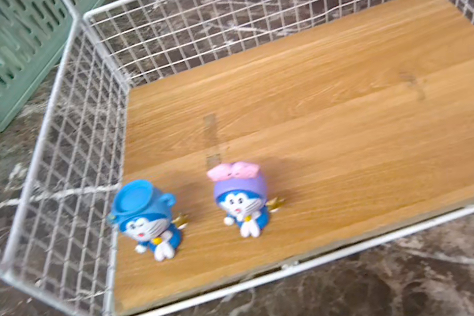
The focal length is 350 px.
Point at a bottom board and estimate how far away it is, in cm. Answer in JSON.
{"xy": [389, 121], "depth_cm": 23.7}
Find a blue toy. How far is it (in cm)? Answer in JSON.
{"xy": [139, 212], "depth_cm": 18.3}
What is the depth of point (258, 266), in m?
0.199
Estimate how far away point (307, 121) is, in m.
0.252
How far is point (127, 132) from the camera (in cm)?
28.5
